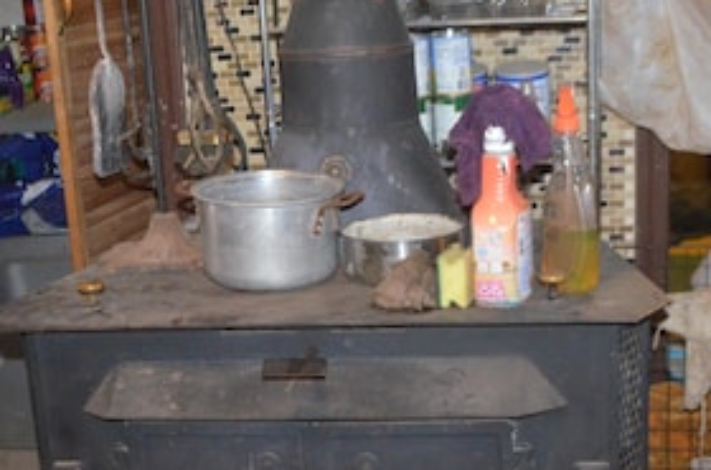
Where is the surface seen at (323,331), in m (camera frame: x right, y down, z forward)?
(-0.05, 0.15, 2.02)

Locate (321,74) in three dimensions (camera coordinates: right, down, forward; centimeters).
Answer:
(-6, -26, 226)

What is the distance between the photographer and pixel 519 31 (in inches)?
112

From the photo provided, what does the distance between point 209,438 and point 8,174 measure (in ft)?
7.19

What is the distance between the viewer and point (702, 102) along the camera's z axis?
2707 mm

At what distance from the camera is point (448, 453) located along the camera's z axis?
200 cm

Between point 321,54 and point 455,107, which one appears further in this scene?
point 455,107

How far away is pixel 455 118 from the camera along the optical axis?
2653mm

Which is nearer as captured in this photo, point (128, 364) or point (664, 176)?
point (128, 364)

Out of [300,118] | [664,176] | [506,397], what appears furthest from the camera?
[664,176]

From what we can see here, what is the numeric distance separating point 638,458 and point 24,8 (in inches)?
105

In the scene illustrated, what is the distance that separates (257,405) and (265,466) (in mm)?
112

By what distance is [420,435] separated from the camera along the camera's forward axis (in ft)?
6.54

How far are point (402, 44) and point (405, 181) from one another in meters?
0.23

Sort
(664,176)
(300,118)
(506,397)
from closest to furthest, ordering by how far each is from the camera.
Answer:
(506,397) < (300,118) < (664,176)

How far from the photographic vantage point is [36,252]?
389cm

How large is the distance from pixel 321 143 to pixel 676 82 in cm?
83

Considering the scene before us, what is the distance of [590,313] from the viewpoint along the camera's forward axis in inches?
77.2

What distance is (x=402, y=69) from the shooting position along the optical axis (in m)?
2.30

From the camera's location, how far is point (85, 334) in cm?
209

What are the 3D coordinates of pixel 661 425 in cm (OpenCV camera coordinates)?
(64, 40, 278)

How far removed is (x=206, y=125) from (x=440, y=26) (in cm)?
53
